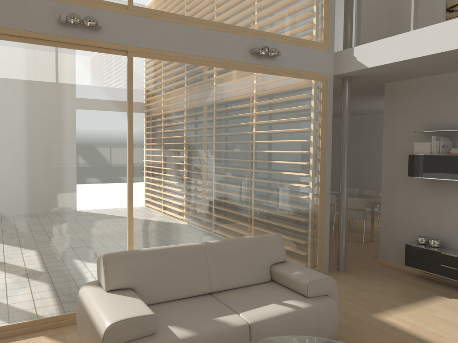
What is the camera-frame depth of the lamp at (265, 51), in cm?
463.8
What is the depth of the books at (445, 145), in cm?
499.3
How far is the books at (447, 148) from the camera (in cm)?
497.5
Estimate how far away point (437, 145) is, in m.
5.05
